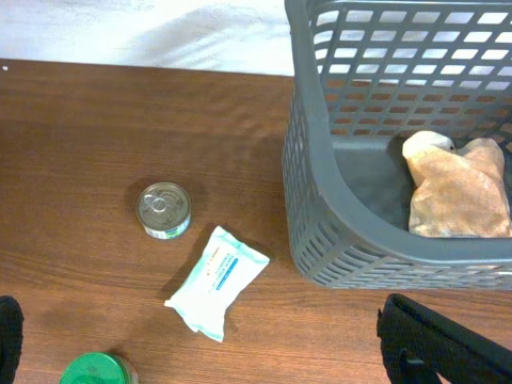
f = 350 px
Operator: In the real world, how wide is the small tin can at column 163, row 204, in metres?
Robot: About 0.074 m
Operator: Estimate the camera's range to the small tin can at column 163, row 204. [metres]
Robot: About 0.485 m
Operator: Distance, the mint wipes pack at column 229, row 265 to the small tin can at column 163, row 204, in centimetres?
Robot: About 12.5 cm
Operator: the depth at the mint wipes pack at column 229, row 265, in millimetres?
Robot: About 450 mm
